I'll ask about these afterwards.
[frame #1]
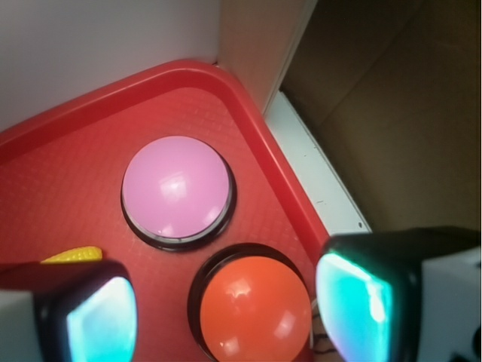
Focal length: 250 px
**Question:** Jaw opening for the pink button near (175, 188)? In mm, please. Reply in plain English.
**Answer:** Edge to edge, the pink button near (175, 188) spans 70 millimetres.

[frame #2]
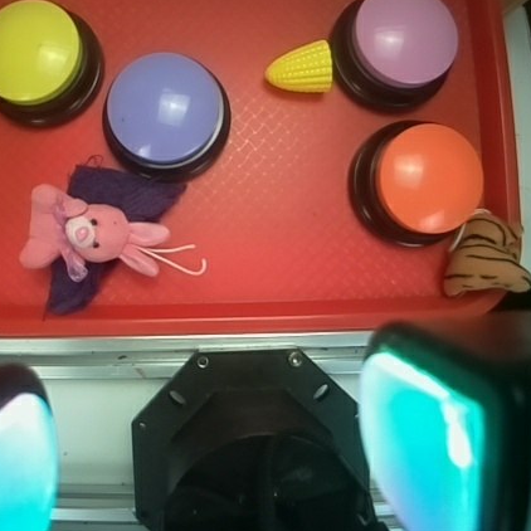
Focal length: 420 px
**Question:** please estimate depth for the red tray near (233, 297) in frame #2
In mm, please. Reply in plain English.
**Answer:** The camera is separated from the red tray near (233, 297) in frame #2 by 288 millimetres.

